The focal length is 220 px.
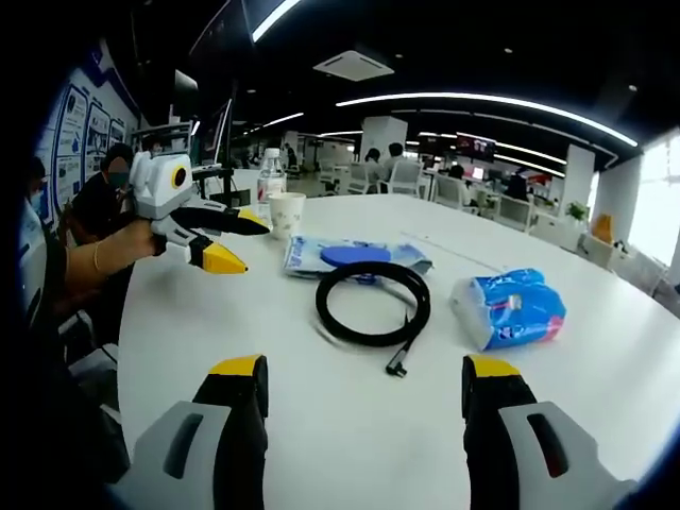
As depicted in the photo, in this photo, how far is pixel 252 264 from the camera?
1.057 ft

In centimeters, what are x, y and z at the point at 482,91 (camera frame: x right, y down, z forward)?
(220.3, -300.5, 272.1)

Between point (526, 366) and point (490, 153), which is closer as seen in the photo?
point (526, 366)

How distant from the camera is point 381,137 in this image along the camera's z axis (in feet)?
16.00

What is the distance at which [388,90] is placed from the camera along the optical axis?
3637 mm

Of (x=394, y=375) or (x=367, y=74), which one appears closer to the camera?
(x=394, y=375)

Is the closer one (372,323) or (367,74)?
(372,323)

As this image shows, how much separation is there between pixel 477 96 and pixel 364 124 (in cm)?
292.7

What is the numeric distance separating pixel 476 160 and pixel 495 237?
4.17 m

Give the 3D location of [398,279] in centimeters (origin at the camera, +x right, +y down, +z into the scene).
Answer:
(4.8, 2.5, 27.0)

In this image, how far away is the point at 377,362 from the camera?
0.592 feet

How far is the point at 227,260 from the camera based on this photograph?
19.0cm

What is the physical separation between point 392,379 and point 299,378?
2.97 inches

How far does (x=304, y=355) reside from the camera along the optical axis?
179mm

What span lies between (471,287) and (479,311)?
34 millimetres

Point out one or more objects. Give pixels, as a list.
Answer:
- cable [372,303]

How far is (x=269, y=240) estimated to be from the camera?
0.42 m

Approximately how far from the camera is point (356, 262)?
282 millimetres
